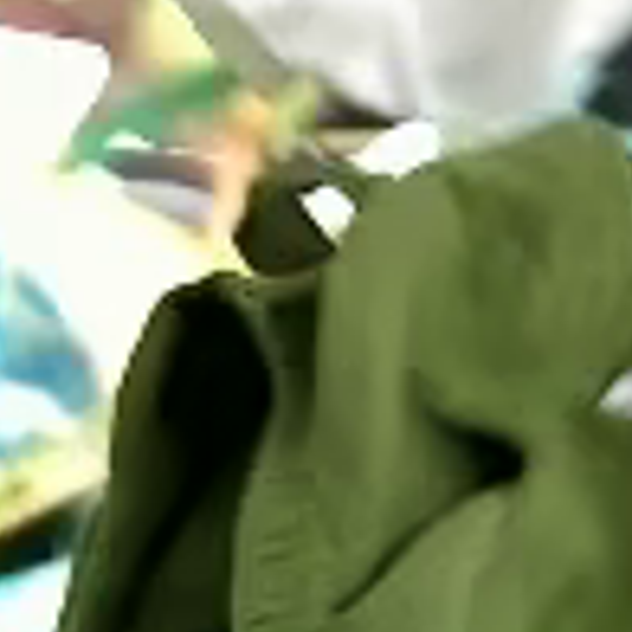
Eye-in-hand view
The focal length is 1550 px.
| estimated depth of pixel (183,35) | 55.1 cm. |
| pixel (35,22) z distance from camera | 53.3 cm. |
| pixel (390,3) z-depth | 50.2 cm. |
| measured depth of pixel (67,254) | 52.1 cm. |
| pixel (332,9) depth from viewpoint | 50.3 cm. |
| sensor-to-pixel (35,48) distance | 53.0 cm. |
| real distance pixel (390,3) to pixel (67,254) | 13.2 cm. |
